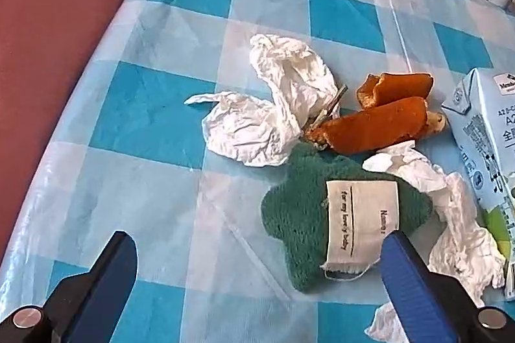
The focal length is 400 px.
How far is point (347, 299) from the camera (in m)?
0.158
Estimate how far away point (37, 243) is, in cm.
14.4
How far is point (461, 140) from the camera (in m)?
0.215
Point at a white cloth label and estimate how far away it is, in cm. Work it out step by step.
Pixel: (340, 222)
Edges: (359, 276), (364, 180)
Apparent size = √((364 − 359)² + (276 − 180)²) = 96 px
True size ≈ 4.0 cm
Depth = focal length × true size / apparent size = 400 × 4.0 / 96 = 16.7 cm
